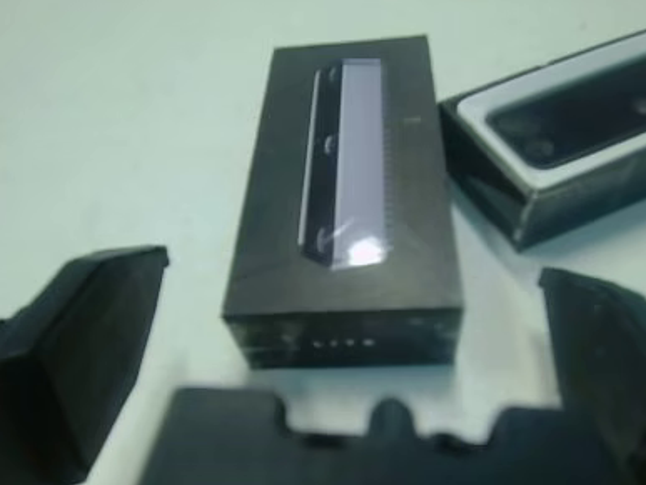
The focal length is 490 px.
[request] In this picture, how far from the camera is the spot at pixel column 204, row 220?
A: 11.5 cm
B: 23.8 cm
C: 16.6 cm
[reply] C: 16.6 cm
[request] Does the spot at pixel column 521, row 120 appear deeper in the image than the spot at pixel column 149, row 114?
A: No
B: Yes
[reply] A: No
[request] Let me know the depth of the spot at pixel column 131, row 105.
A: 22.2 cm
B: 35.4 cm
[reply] A: 22.2 cm
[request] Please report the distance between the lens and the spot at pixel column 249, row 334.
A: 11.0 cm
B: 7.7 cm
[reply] A: 11.0 cm
